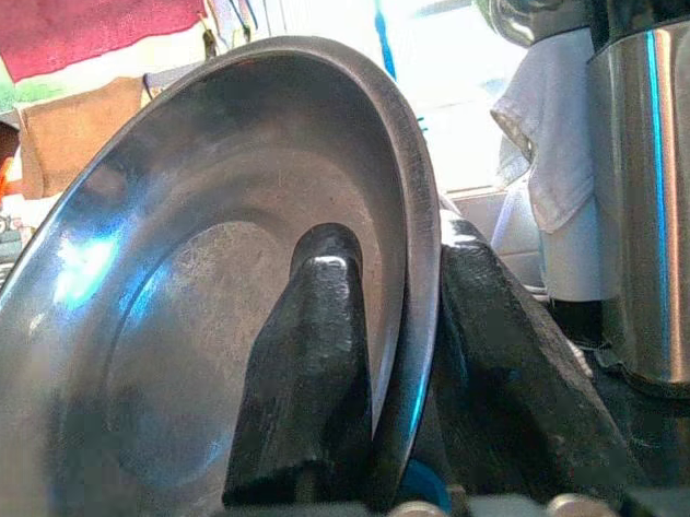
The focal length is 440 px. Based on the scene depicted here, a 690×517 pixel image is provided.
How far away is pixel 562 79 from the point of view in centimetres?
35.6

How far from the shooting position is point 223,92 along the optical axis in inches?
6.86

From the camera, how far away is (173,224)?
19.8 centimetres

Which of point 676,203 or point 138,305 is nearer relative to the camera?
point 138,305

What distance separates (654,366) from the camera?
289 mm

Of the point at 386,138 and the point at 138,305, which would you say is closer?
the point at 386,138

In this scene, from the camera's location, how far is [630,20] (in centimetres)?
27.8

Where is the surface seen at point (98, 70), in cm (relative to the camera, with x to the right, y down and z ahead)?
(-38.6, -29.5, 67.3)

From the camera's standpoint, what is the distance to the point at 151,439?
15.2 cm

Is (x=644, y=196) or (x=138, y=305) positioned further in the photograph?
(x=644, y=196)

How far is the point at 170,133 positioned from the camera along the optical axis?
0.637ft

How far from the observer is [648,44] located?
0.863 ft

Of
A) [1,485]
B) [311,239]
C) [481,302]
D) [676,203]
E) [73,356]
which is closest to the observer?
[481,302]

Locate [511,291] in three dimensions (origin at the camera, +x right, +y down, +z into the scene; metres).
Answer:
(0.025, 0.005, 0.066)

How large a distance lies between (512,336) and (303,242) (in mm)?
47

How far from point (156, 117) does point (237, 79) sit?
49 millimetres

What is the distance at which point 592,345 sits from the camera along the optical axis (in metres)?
0.36

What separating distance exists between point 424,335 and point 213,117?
0.15m

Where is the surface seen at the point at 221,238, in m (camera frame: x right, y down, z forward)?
(-0.050, -0.008, 0.177)

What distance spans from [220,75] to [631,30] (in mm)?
268

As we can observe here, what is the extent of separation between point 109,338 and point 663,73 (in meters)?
0.34

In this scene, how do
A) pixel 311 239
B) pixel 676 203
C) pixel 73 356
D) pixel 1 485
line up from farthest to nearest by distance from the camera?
1. pixel 676 203
2. pixel 73 356
3. pixel 1 485
4. pixel 311 239

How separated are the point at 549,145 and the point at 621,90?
88mm
